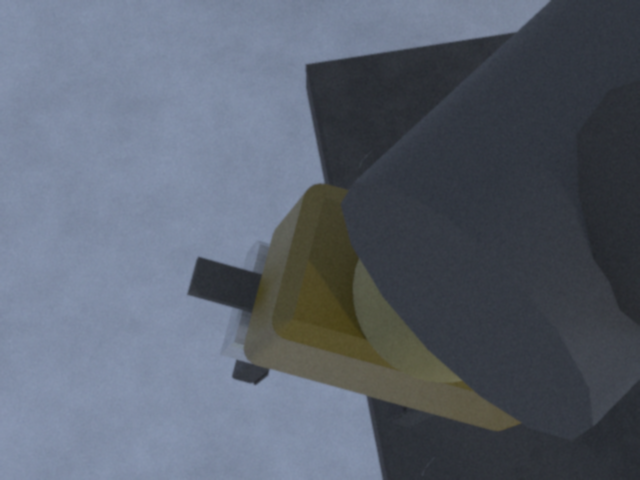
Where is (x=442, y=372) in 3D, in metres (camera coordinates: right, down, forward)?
(0.028, 0.030, 0.509)

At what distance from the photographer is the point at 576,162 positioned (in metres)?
0.378

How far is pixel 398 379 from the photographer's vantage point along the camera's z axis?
0.545 metres

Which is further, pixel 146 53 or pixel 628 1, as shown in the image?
pixel 146 53

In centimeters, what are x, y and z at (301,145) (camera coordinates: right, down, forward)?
(-1.7, -8.8, 206.6)

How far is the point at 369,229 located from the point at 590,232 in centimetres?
4.8

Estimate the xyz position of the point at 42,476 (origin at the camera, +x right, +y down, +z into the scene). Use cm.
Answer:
(-24.1, 20.6, 192.9)

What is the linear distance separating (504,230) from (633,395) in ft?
2.333

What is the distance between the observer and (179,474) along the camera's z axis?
1.930 metres

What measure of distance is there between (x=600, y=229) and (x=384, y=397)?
214 millimetres

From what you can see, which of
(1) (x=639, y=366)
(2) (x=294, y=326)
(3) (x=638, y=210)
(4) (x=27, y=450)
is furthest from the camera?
(4) (x=27, y=450)

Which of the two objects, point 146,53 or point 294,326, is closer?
point 294,326

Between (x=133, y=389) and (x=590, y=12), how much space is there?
5.219 ft

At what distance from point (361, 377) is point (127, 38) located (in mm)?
1586

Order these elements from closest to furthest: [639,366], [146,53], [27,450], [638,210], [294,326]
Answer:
[638,210] < [639,366] < [294,326] < [27,450] < [146,53]

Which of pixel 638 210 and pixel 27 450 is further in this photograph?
pixel 27 450

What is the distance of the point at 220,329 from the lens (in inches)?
78.24

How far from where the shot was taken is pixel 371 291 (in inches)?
19.87

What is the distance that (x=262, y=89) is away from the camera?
2091 millimetres

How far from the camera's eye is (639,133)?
0.369 m

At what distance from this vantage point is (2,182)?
80.70 inches

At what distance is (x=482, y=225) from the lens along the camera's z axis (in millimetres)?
373

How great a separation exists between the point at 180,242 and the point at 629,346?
1.652m
